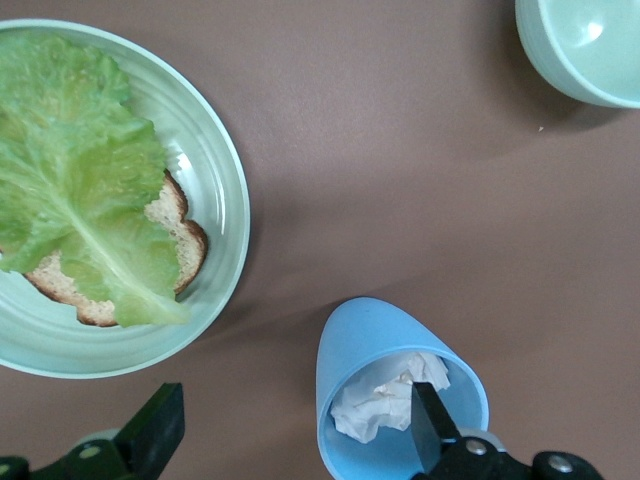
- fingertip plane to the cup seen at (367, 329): 0.036 metres
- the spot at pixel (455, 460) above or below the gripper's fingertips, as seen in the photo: below
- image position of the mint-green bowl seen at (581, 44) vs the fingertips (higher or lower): higher
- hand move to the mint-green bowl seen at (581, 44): 0.170 metres right, then 0.179 metres up, then 0.090 metres forward
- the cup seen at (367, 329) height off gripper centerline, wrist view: 0.016 metres up
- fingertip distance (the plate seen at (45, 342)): 0.178 metres
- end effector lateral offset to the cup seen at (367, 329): 0.033 metres right
